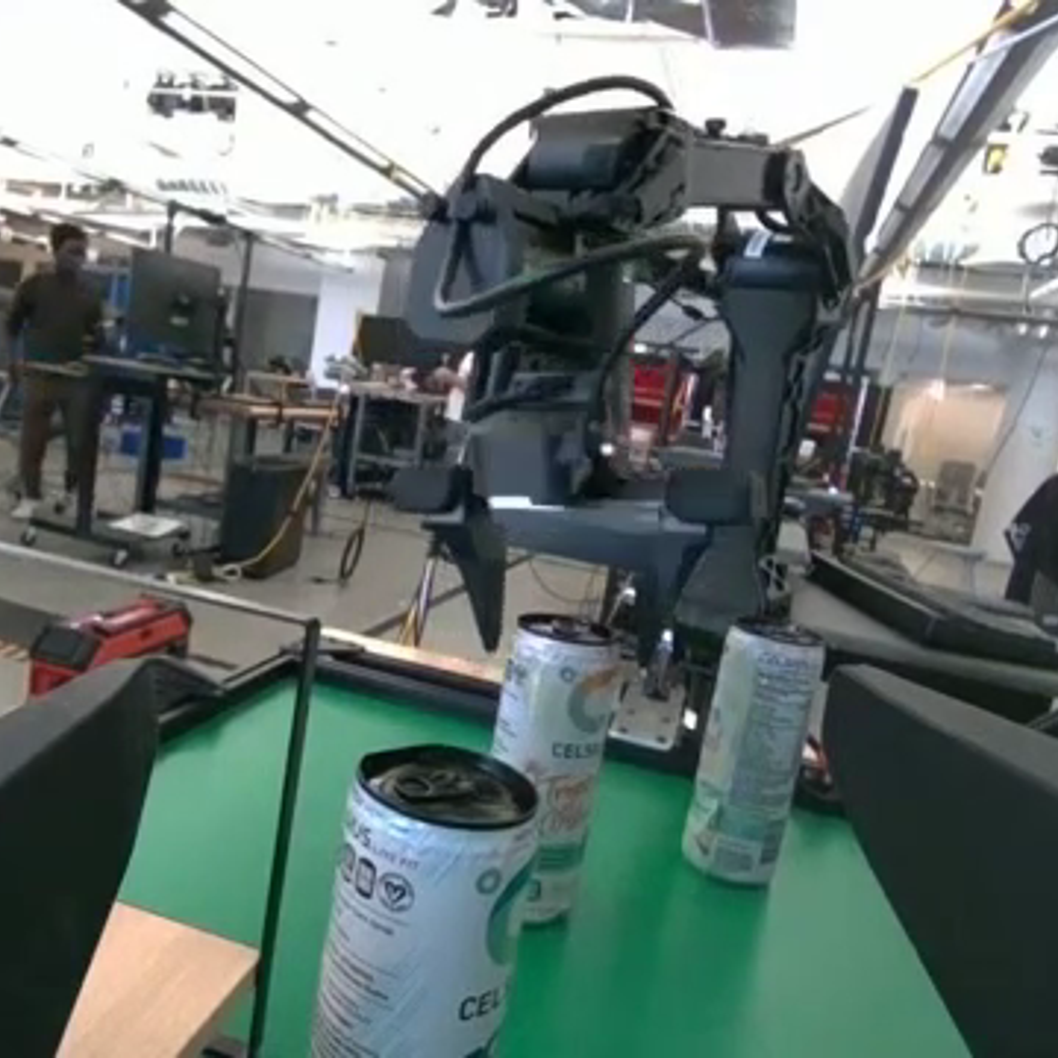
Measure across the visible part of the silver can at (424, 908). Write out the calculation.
Actual size: about 5.3 cm
Opposite edges: (333, 894), (519, 924)
Size in pixels = sqrt((519 - 333)^2 + (924 - 894)^2) = 188 px
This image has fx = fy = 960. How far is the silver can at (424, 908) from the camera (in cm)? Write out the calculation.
Depth = focal length * actual size / size in pixels = 960 * 5.3 / 188 = 27.1 cm
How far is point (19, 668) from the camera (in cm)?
308.6
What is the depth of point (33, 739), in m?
0.083
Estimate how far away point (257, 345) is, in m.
5.332
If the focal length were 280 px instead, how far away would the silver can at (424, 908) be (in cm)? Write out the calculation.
Depth = focal length * actual size / size in pixels = 280 * 5.3 / 188 = 7.9 cm
